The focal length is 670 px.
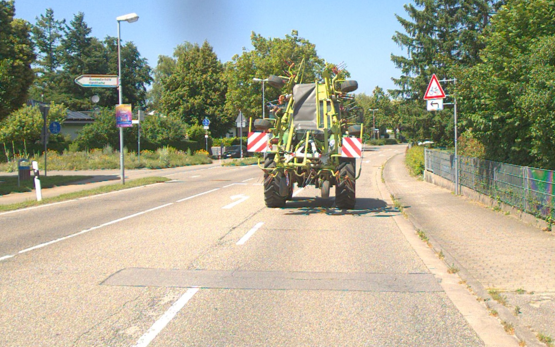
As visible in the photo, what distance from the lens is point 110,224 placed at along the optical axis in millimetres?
13667

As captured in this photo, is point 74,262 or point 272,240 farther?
point 272,240

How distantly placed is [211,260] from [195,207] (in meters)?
8.05

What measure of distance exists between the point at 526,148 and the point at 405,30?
42.0m

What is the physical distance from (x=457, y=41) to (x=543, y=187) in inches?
1632

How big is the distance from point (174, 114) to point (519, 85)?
218 feet

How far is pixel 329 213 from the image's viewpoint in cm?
1559

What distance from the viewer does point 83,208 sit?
1713 cm

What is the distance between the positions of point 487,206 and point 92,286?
35.5 feet

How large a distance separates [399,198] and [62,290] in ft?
44.3

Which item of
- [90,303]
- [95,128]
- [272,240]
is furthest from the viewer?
[95,128]

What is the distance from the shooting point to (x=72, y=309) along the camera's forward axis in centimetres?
659

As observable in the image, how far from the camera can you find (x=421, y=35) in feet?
187

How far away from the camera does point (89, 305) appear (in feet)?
22.0

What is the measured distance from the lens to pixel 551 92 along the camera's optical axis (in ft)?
35.7

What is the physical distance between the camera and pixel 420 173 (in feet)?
103

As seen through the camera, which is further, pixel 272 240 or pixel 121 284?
pixel 272 240

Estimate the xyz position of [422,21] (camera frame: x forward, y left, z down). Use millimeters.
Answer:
(51620, -11312, -11330)

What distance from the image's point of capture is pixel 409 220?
14144mm

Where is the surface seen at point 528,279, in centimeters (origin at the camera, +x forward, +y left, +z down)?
(764, -289, 117)

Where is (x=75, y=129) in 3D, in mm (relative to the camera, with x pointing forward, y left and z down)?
(68892, 20183, -4255)

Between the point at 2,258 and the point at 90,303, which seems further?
the point at 2,258

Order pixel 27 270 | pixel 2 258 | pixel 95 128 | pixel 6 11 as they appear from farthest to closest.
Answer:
pixel 95 128
pixel 6 11
pixel 2 258
pixel 27 270
